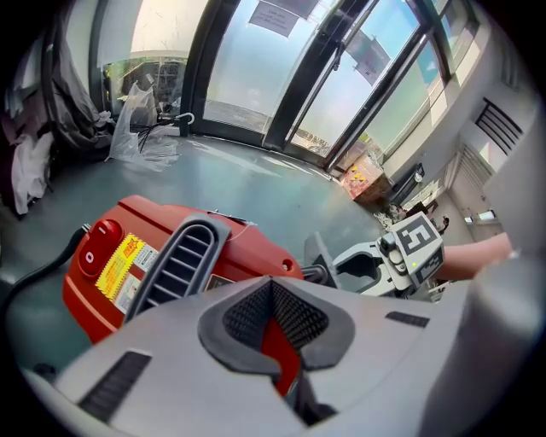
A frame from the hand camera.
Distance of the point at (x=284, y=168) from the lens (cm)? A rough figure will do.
101 cm.
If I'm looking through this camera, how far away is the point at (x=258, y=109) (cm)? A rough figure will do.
86 cm.
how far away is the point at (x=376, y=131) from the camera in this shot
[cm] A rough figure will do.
113 cm.
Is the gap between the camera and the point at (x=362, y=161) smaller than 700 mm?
Nope.
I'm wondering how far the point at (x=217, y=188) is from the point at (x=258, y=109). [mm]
772 mm.
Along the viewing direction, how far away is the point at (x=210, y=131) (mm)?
885 mm.
